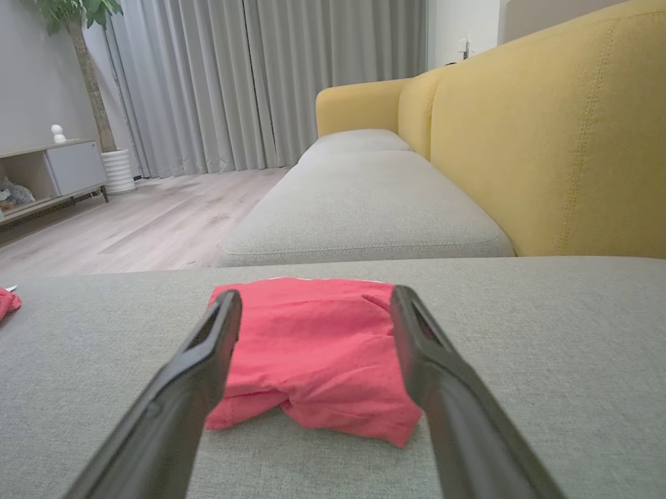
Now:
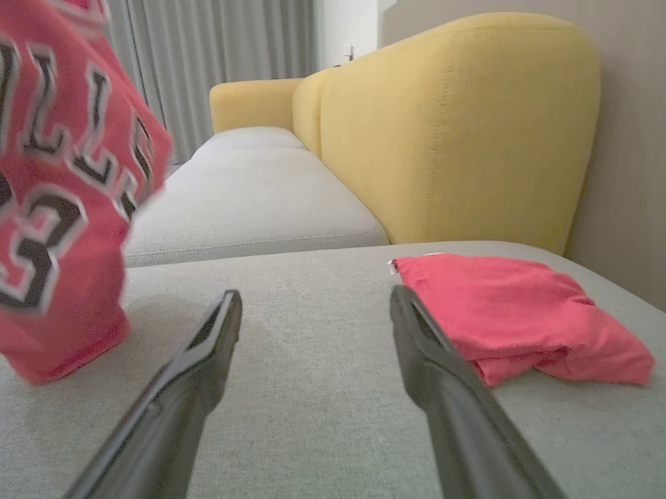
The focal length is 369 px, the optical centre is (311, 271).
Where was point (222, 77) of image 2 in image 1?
[328, 80]
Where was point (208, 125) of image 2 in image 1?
[312, 128]
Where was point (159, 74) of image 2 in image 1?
[269, 81]
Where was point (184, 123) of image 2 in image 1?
[290, 127]
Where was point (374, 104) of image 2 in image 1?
[502, 102]
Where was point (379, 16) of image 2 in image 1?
[501, 8]
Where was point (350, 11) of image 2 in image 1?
[466, 5]
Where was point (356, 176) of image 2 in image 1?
[474, 180]
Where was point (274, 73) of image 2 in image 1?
[380, 74]
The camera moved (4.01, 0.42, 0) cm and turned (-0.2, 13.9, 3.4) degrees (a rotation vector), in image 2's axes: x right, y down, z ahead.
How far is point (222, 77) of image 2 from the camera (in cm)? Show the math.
In image 1: (328, 80)
Lens distortion: small
With the camera's turn undone = (328, 80) rotated by (0.2, -13.9, -3.4) degrees = (226, 76)
Shift in x = 226 - 222 = 4 px, too small to triangulate
Depth ≈ 339.3 cm
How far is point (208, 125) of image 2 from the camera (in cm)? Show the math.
In image 1: (312, 128)
Lens distortion: small
With the camera's turn undone = (312, 128) rotated by (0.2, -13.9, -3.4) degrees = (212, 125)
Shift in x = 212 - 208 = 4 px, too small to triangulate
Depth ≈ 353.9 cm
